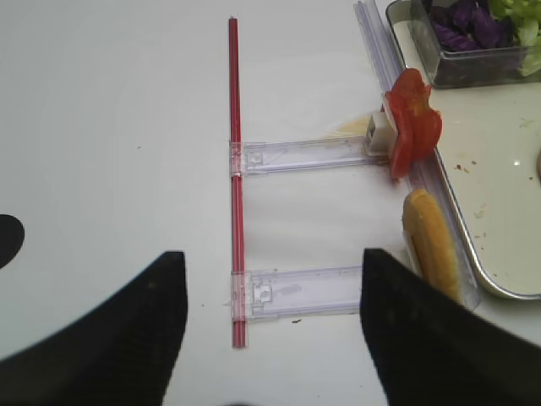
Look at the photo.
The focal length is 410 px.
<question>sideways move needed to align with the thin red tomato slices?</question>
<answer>Right: 5.0 inches</answer>
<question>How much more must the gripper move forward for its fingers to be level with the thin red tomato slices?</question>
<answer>9.9 inches</answer>
